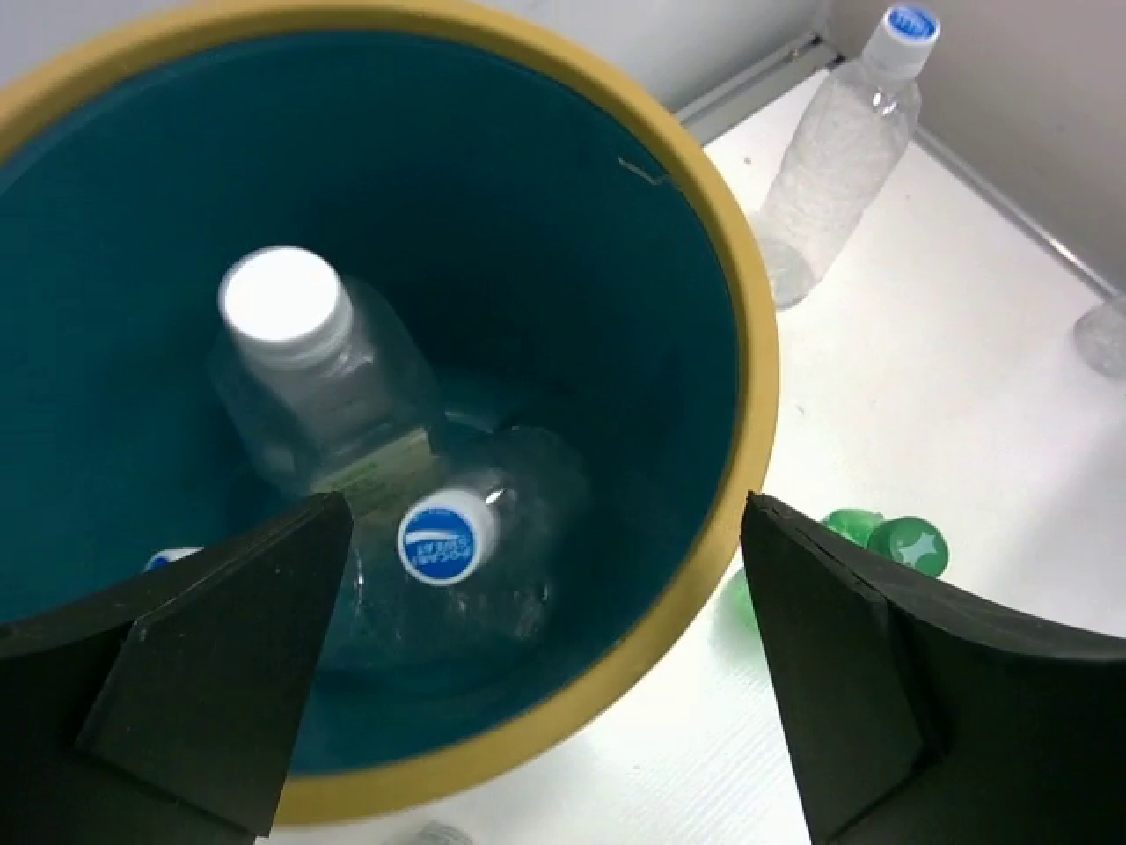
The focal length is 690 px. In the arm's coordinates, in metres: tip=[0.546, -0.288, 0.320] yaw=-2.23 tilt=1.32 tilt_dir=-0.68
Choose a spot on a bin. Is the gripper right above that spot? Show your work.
Bin: pixel (748, 352)
Where the gripper would land: (532, 668)
Gap right in the picture: about 0.059 m
Gap up in the picture: about 0.053 m
Picture right, in the arm's axes = (cos(yaw), sin(yaw)) = (cos(-2.23), sin(-2.23)) = (-0.612, -0.790)
Picture up, in the arm's axes = (-sin(yaw), cos(yaw)) = (0.790, -0.612)
Move = gap right * picture right + gap up * picture up = 0.059 * (-0.612, -0.790) + 0.053 * (0.790, -0.612) = (0.006, -0.079) m
Target = tip + move = (0.546, -0.288) + (0.006, -0.079) = (0.552, -0.367) m
Length of the move = sqrt(0.006^2 + (-0.079)^2) = 0.079 m
Lined up (within 0.02 m)? 0.079 >= 0.02, so no
